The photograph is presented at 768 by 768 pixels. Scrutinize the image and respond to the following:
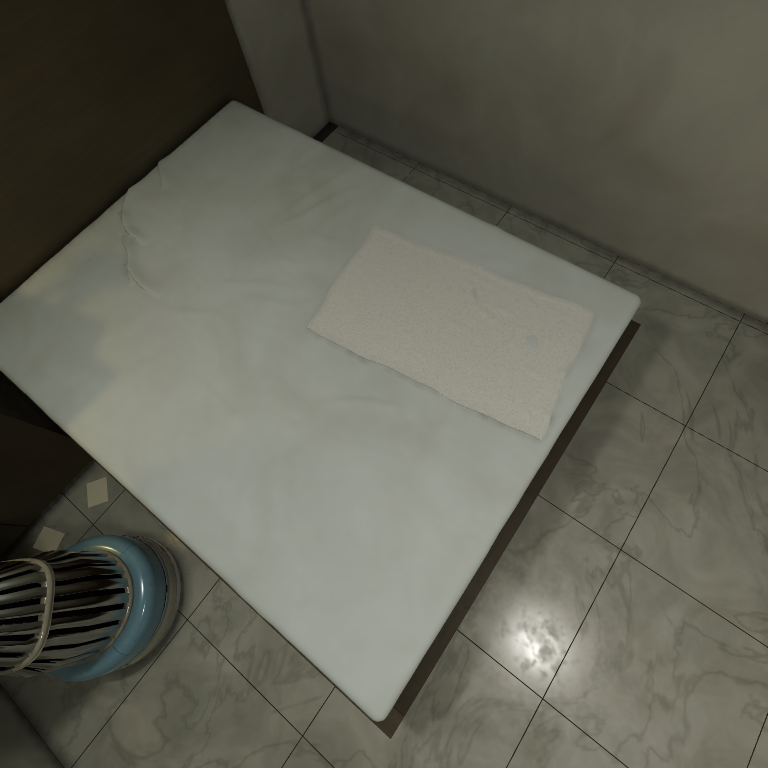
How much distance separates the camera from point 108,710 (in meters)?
1.597

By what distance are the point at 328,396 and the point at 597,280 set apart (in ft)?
3.313

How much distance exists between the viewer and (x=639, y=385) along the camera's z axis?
1.892 m

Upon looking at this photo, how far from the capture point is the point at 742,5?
1221 millimetres

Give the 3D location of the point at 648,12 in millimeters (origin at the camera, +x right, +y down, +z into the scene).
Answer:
(828, -1163, 1356)

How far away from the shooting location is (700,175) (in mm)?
1634

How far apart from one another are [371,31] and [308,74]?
1.642 feet

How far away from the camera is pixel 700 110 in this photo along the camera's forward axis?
4.837 ft

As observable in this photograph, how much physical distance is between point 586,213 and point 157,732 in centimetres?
277.9

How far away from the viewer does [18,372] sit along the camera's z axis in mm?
1560

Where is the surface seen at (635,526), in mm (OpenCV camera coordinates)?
(977, 554, 1683)

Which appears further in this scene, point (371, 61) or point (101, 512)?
point (371, 61)

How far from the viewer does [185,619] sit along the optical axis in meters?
1.691

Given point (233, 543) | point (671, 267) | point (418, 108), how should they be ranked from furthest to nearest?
point (418, 108)
point (671, 267)
point (233, 543)

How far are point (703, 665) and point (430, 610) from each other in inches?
43.30

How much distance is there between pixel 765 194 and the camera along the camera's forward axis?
155.3 centimetres

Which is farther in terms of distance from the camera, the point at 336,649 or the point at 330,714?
the point at 330,714

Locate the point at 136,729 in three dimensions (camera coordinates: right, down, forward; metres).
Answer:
(-0.895, 1.250, 1.568)

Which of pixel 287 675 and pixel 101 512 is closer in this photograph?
pixel 287 675

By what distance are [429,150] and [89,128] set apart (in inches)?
61.96

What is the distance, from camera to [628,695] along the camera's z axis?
58.55 inches

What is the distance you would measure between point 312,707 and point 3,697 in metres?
1.170

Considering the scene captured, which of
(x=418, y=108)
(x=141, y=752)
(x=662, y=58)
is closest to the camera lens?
(x=662, y=58)
